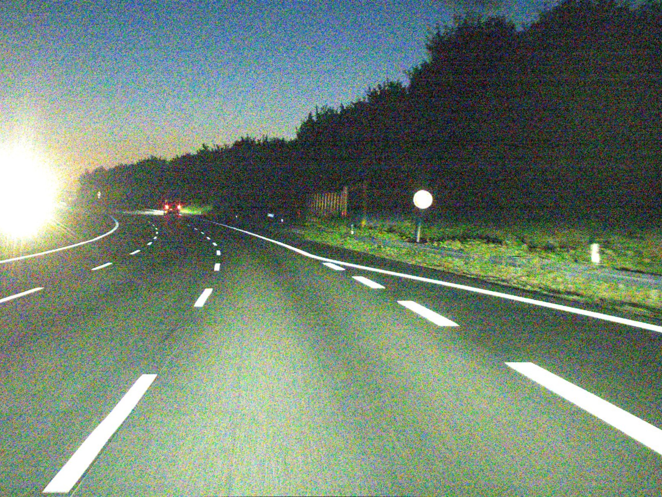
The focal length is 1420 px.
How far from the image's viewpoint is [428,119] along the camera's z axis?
68164 mm

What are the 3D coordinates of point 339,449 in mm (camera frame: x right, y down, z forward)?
(59, 1324, 9433)

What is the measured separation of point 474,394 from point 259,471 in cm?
438

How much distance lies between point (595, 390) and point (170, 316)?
10.2m

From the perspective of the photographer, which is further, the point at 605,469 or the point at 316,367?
the point at 316,367

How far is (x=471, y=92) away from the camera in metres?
66.9

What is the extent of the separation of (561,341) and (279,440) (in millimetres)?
8640

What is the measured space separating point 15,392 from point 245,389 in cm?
204

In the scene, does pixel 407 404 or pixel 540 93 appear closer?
pixel 407 404

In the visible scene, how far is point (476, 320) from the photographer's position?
21.4 meters

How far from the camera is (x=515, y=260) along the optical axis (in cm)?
4264

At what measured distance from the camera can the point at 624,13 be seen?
52.7 metres

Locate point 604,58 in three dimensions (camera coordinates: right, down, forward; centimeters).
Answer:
(851, -588, 4429)

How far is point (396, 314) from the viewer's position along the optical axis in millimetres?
22866

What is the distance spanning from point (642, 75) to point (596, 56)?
10.7 metres

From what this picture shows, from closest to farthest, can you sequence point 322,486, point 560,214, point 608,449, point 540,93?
point 322,486 < point 608,449 < point 560,214 < point 540,93

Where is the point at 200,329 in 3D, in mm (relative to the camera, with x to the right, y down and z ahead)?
(-1753, 1087, 19049)

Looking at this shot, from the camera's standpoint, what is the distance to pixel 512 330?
1962cm

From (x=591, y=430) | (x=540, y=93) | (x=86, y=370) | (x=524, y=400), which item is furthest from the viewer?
(x=540, y=93)

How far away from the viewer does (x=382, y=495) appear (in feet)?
25.7

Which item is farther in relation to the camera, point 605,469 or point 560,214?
point 560,214

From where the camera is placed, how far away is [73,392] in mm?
12368

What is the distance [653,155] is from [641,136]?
1.66 m
